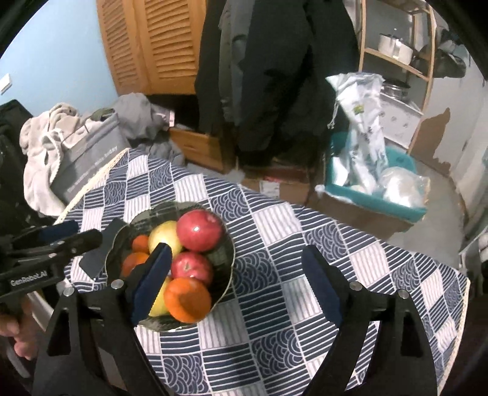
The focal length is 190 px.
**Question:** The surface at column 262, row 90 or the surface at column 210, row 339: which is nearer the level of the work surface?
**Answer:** the surface at column 210, row 339

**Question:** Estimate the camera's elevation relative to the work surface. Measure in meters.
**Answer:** 0.290 meters

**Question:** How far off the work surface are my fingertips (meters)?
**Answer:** 0.169 meters

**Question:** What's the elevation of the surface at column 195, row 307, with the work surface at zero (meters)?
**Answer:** 0.071 meters

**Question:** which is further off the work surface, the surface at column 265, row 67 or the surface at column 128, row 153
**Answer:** the surface at column 265, row 67

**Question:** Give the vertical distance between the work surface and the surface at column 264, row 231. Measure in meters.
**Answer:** 0.000 meters

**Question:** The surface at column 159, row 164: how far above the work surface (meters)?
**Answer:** 0.016 meters

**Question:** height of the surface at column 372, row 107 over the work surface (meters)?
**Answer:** 0.108 meters

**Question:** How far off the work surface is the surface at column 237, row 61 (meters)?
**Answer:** 0.210 meters

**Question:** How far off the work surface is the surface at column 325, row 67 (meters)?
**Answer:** 0.200 meters

